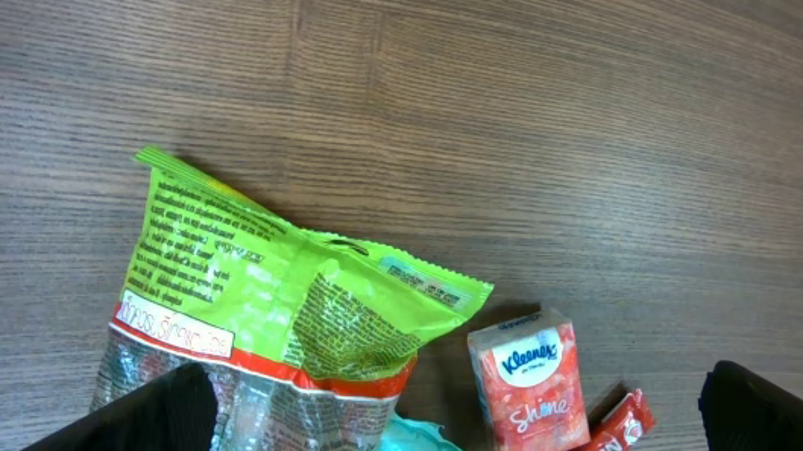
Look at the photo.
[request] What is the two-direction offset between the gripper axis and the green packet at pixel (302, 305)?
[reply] left: 0.059 m; down: 0.040 m
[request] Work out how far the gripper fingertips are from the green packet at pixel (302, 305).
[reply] around 0.107 m
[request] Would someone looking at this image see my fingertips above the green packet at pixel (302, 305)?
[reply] no
